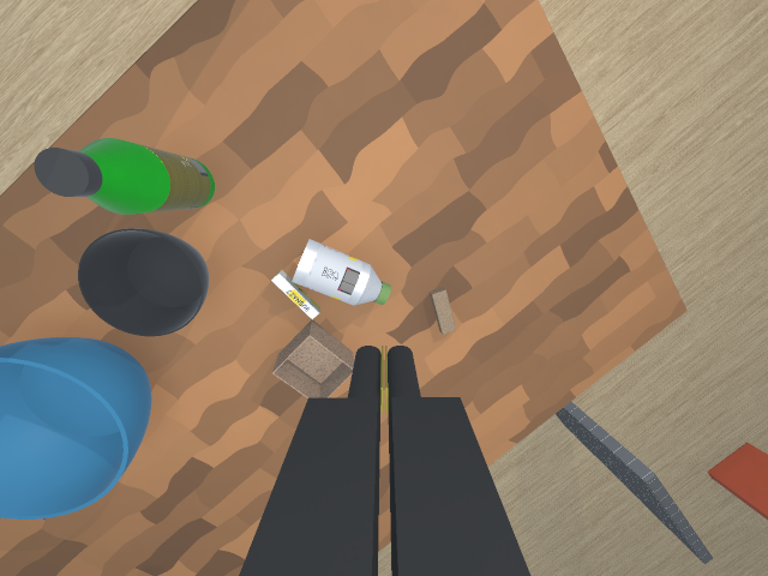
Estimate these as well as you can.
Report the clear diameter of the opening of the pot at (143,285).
120mm.
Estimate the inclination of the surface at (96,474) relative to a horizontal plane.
79°.
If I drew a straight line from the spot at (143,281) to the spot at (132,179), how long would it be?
206mm.
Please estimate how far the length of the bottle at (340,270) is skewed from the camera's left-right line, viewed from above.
25°.
